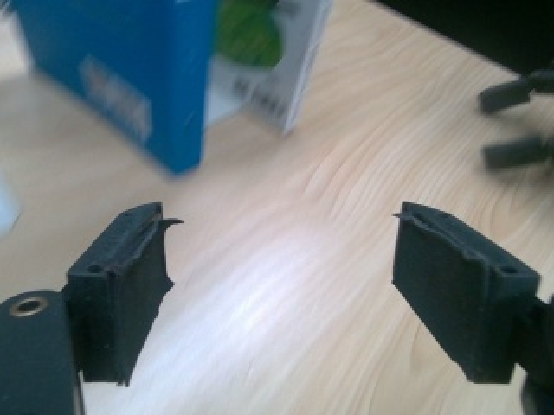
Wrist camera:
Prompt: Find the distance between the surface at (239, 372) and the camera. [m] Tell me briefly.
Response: From where the picture was taken, the surface at (239, 372) is about 0.188 metres away.

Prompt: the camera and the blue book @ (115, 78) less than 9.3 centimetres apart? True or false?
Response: false

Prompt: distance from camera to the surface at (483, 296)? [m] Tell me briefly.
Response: Looking through the camera, the surface at (483, 296) is about 0.073 metres away.

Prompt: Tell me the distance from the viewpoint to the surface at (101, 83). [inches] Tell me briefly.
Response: The distance from the camera to the surface at (101, 83) is 9.4 inches.

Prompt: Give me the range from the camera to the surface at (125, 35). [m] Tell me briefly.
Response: The surface at (125, 35) sits 0.194 metres from the camera.

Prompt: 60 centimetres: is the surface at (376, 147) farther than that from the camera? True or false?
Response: false

